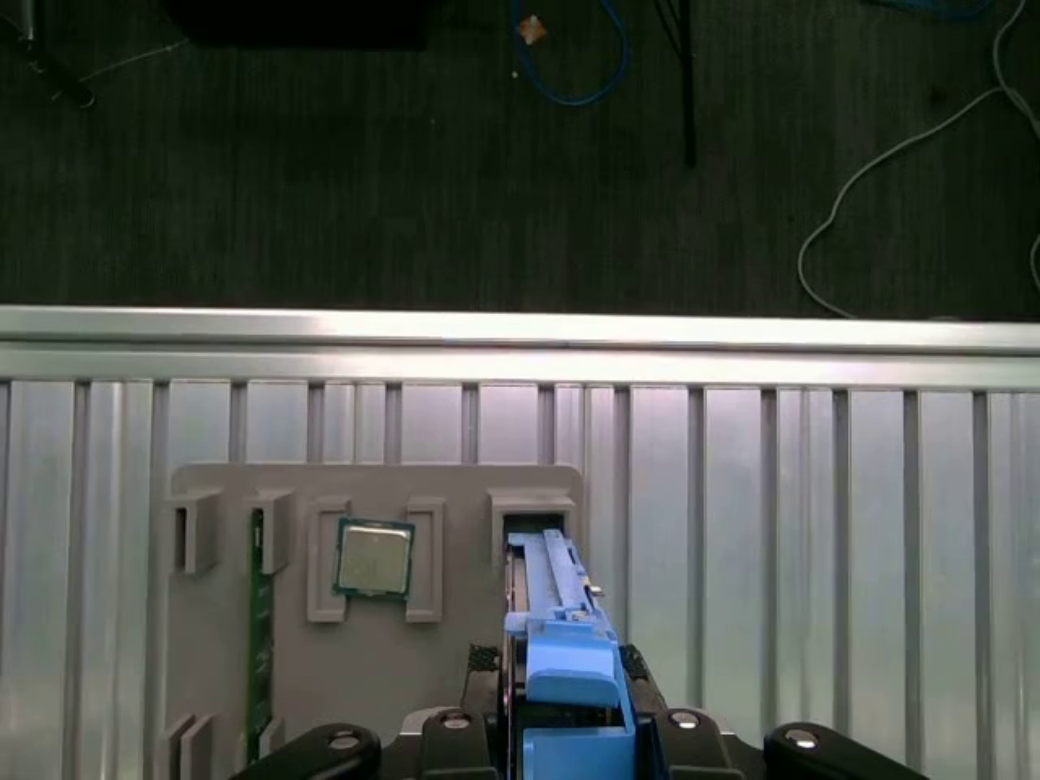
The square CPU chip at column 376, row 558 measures 4 cm across.
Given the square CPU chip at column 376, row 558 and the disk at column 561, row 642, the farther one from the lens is the square CPU chip.
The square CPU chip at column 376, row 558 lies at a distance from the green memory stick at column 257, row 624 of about 6 cm.
